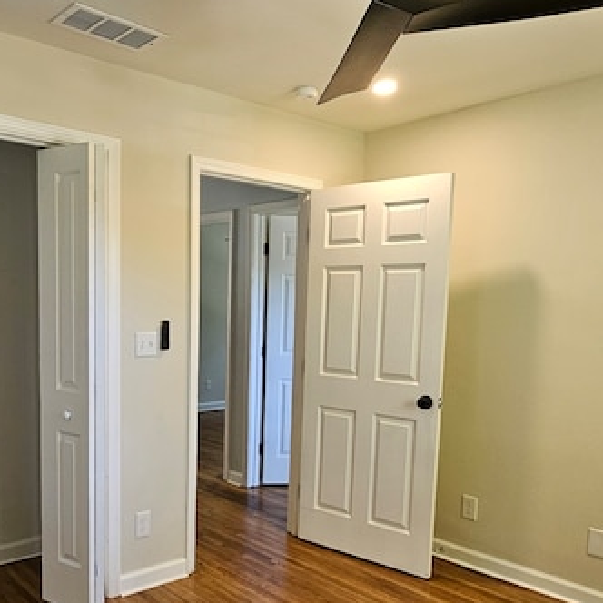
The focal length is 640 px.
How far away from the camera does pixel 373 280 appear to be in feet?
11.8

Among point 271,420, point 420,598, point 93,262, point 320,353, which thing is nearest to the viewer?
point 93,262

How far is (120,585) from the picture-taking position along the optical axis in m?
2.89

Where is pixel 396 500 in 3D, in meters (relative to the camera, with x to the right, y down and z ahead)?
(0.50, 1.08, 3.45)

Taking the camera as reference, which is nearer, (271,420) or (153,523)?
(153,523)

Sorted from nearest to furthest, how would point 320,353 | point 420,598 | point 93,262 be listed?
point 93,262 → point 420,598 → point 320,353

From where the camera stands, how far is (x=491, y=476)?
357cm

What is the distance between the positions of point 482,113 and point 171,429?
92.7 inches

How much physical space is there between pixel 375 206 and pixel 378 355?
0.80m

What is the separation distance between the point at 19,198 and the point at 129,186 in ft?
2.53

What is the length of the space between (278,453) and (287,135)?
244 centimetres

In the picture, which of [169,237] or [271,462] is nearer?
[169,237]

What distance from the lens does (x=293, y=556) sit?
3544 millimetres

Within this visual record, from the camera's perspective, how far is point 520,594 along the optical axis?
3.28m

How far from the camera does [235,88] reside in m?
3.31

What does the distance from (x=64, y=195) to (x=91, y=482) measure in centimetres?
126

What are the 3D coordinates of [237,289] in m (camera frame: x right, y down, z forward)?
(-0.52, -0.08, 5.01)

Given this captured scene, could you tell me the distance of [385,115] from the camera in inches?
152

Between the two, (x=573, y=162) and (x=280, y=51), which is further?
(x=573, y=162)

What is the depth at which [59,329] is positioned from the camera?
2.75 metres

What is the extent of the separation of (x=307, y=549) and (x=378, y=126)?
8.45ft

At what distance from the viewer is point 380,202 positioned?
359 cm

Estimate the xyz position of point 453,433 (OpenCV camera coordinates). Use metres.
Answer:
(0.85, 0.76, 3.74)
